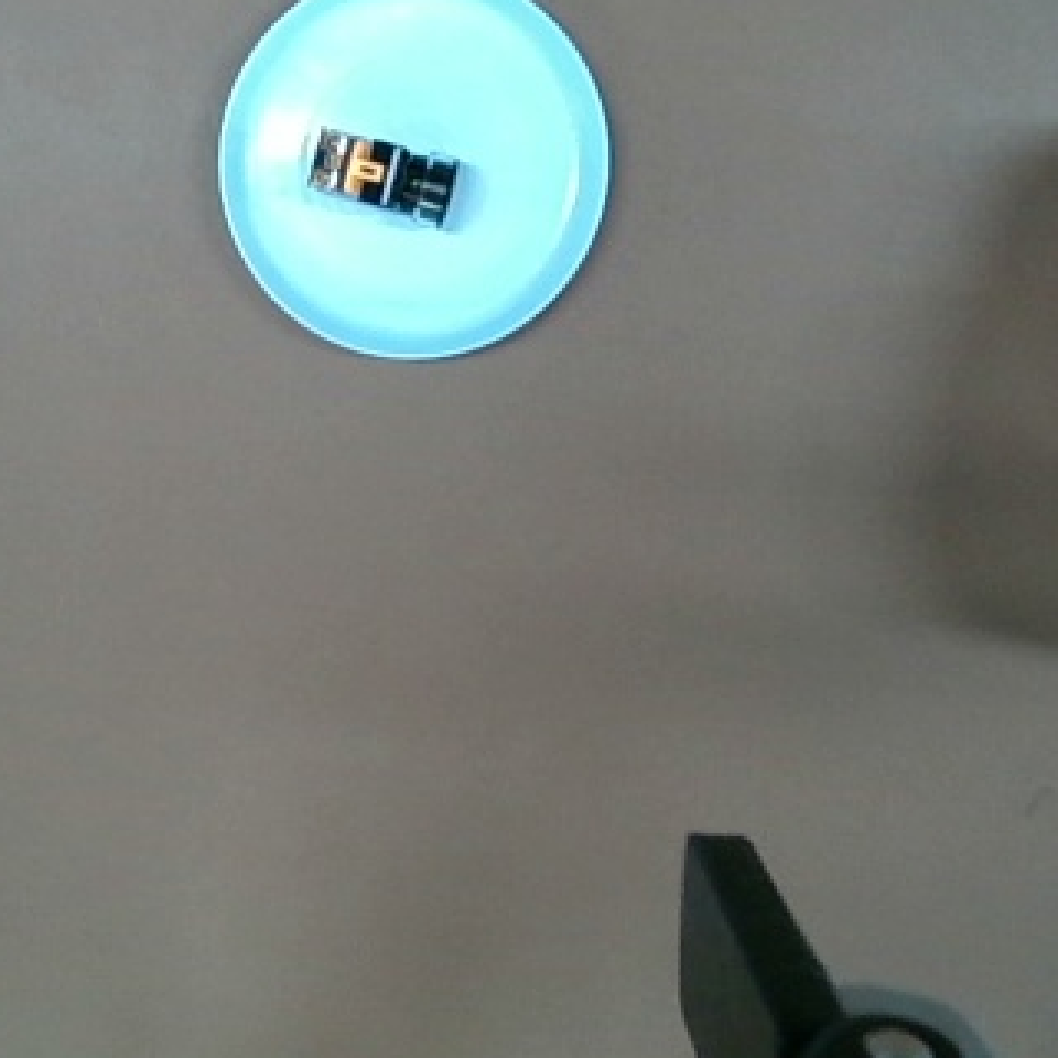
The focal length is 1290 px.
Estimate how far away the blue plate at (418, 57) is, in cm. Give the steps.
Physical size ≈ 18.6 cm
Opposite edges: (219, 162), (606, 162)
Apparent size = 606 − 219 = 387 px
Depth = focal length × physical size ÷ apparent size = 1290 × 18.6 ÷ 387 = 62.0 cm
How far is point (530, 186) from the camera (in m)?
0.620
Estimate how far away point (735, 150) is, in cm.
62.1
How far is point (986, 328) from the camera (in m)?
0.627
